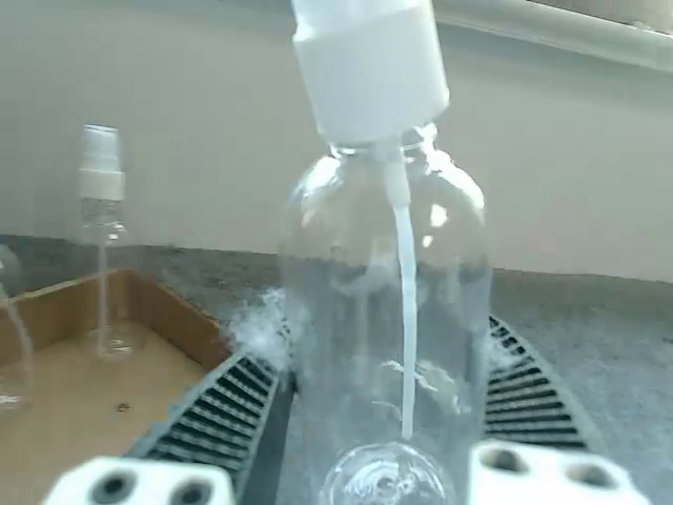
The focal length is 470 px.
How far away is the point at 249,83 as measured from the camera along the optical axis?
1.334 ft

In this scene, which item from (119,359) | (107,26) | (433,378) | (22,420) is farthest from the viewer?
(107,26)

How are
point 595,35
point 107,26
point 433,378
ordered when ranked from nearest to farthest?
point 433,378 < point 107,26 < point 595,35

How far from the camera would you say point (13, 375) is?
27.3 centimetres

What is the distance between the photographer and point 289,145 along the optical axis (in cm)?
43.5

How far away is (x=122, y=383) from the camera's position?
0.283 metres

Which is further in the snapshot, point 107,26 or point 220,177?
point 220,177

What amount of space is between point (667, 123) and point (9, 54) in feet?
1.983

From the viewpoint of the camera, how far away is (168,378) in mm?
292

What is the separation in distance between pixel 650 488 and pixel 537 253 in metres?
0.291

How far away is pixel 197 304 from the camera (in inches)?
14.26

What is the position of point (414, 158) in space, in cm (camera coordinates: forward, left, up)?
(8.3, -1.4, 1.6)

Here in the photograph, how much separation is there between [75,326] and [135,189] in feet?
0.533

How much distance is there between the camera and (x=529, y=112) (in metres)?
0.457

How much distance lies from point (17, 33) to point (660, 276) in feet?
2.278

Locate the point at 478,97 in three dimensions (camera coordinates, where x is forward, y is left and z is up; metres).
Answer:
(0.442, -0.133, 0.143)

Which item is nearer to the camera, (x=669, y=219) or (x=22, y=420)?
(x=22, y=420)

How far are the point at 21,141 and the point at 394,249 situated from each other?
0.428 metres

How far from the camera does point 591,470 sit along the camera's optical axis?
70 millimetres

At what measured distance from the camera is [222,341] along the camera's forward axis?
31.4cm

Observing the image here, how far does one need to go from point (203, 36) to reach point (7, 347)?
26.7cm

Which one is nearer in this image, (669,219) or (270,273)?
(270,273)

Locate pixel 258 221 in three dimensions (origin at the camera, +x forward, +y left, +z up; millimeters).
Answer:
(463, 76, 29)
